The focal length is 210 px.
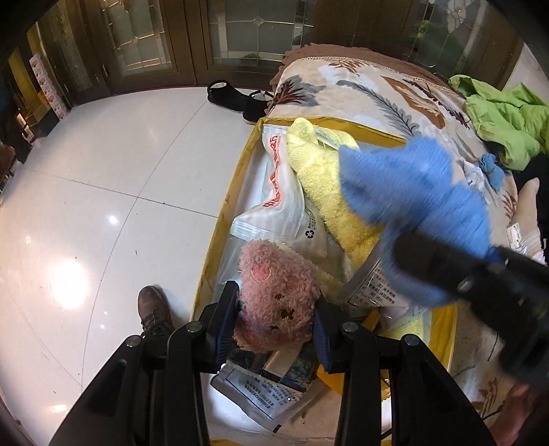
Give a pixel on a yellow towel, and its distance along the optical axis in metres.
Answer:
(326, 192), 0.138 metres

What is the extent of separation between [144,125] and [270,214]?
1.079m

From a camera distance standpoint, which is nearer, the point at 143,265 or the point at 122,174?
the point at 143,265

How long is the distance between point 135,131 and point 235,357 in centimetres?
112.5

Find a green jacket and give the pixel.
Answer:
(504,117)

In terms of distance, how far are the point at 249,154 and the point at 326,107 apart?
6.19 inches

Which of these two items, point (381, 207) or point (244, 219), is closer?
point (381, 207)

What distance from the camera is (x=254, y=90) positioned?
3.095 feet

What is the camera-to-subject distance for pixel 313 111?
0.248m

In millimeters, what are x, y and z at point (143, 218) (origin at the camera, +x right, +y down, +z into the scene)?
(-443, -46, 628)

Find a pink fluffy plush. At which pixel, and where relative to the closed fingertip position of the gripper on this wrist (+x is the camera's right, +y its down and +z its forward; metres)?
(275, 295), offset (0.001, -0.006, -0.036)

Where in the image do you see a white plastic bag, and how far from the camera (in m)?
[278,192], 0.155 m

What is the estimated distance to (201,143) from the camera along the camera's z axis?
76.6 centimetres

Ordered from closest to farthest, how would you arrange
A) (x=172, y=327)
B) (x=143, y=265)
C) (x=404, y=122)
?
1. (x=404, y=122)
2. (x=172, y=327)
3. (x=143, y=265)

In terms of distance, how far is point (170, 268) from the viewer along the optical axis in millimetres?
568

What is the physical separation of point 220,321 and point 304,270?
0.046 m

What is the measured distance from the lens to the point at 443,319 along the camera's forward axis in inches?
4.52

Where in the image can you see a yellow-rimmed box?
[237,178]

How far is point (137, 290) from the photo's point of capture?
0.533 m

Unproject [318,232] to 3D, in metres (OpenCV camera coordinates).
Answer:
(0.033, 0.001, 0.149)

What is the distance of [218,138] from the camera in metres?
0.779

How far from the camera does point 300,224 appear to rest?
0.144 m
